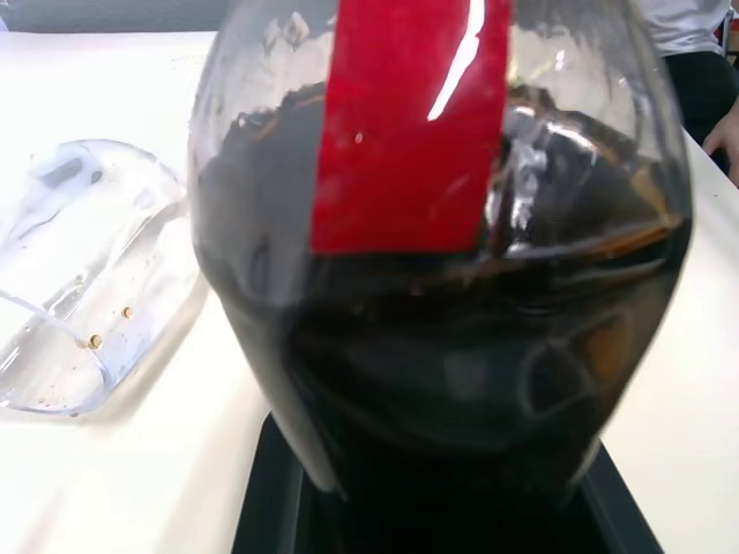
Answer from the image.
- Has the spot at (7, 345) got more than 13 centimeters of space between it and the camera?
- yes
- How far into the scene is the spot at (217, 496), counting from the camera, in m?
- 0.125 meters
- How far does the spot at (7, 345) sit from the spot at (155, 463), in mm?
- 89 millimeters
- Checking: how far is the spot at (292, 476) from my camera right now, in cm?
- 7.2 centimeters
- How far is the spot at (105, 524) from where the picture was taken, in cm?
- 12.0 centimeters
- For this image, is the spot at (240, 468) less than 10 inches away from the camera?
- yes
